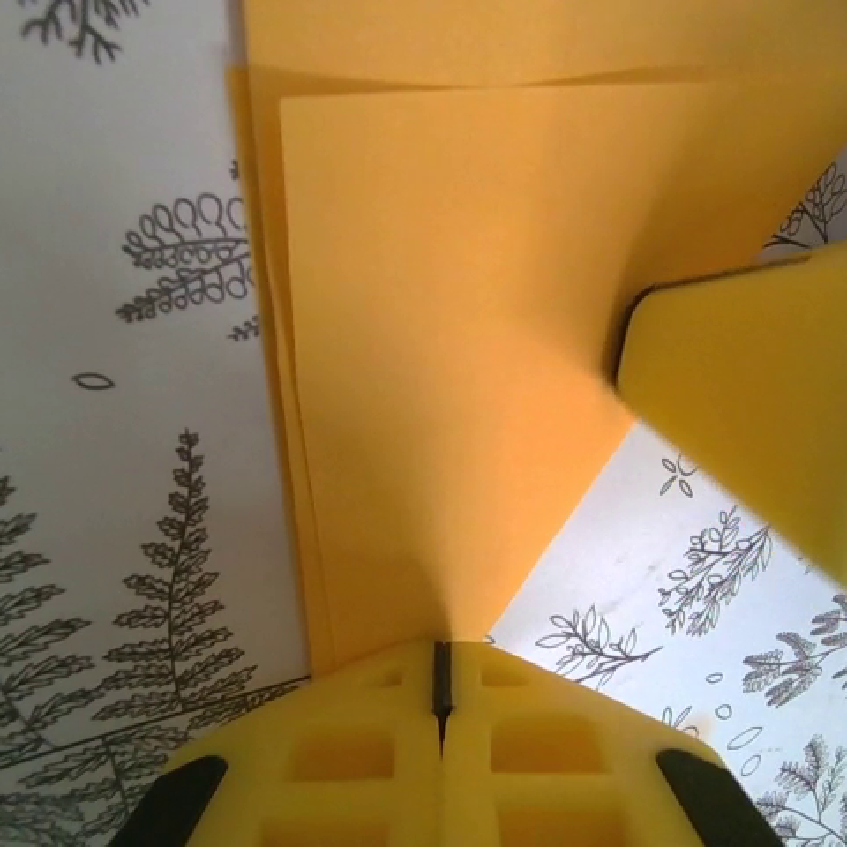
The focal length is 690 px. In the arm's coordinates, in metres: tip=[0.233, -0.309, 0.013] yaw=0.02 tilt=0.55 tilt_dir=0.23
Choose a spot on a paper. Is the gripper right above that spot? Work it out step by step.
Paper: pixel (479, 228)
Going straight down, the gripper lands at: (434, 669)
Gap right in the image ≈ 0.005 m
Gap up in the image ≈ 0.059 m
Image right, in the arm's axes = (cos(yaw), sin(yaw)) = (cos(0.02), sin(0.02)) = (1.000, 0.020)
Image up, in the arm's axes = (-sin(yaw), cos(yaw)) = (-0.020, 1.000)
Move = gap right × image right + gap up × image up = 0.005 × (1.000, 0.020) + 0.059 × (-0.020, 1.000) = (0.004, 0.059) m
Goal = tip + move = (0.233, -0.309) + (0.004, 0.059) = (0.237, -0.250) m
Distance to move = √(0.004² + 0.059²) = 0.059 m
Lined up (within 0.02 m)? 0.059 ≥ 0.02, so no
